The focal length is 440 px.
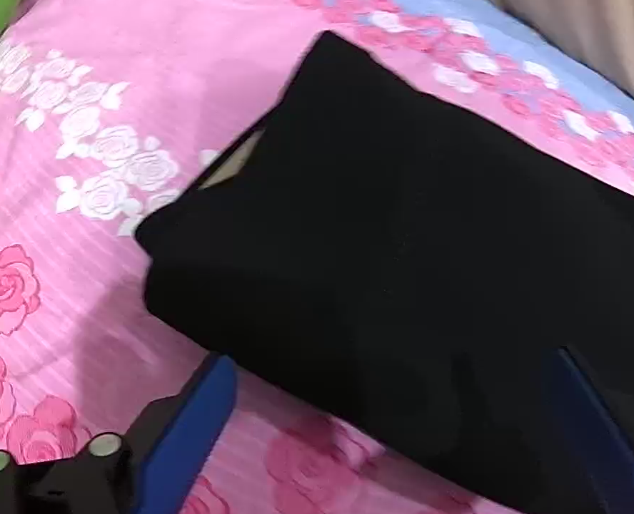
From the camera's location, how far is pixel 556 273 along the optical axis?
18.2cm

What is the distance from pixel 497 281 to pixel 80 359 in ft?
0.555

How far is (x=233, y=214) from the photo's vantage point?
0.552ft

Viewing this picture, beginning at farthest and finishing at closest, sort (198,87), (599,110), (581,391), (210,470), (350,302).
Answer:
(599,110) > (198,87) > (350,302) > (210,470) > (581,391)

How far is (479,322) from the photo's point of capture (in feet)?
0.537

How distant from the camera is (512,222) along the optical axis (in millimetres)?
189

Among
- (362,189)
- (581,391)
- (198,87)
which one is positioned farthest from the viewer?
(198,87)

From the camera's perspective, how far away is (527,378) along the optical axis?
0.156 m

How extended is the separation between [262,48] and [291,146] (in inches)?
5.03

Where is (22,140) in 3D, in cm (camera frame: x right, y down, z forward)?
(-15.6, -5.6, 18.4)

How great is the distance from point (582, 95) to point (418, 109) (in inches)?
11.33

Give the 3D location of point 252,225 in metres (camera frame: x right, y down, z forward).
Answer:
(-0.025, -0.012, 0.166)

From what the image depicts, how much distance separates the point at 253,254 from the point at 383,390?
0.218 feet

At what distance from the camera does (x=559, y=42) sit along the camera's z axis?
41.1 centimetres

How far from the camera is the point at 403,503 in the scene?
14.1cm

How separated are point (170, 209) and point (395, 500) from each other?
14.0 cm

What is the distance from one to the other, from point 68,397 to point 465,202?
183mm

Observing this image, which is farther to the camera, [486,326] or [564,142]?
[564,142]

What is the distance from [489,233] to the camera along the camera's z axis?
0.604 ft

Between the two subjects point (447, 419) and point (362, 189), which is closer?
point (447, 419)

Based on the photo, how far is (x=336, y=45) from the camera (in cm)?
21.2

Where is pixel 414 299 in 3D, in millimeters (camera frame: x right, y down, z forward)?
(37, 16, 163)

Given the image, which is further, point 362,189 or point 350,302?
point 362,189
